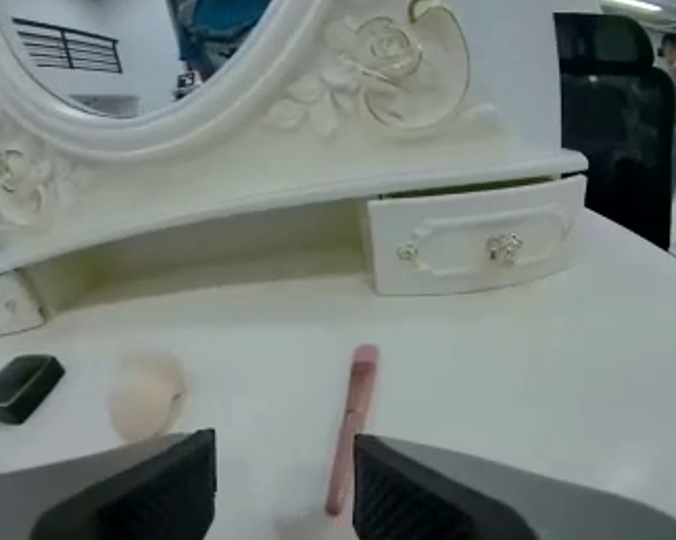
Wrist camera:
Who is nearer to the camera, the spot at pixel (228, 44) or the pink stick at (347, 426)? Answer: The pink stick at (347, 426).
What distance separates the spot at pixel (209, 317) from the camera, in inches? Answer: 10.0 in.
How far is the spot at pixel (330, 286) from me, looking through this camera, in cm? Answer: 27.6 cm.
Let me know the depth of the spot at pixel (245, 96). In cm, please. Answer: 29.1 cm.
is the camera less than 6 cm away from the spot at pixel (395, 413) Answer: No.
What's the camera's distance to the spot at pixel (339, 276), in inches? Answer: 11.5 in.
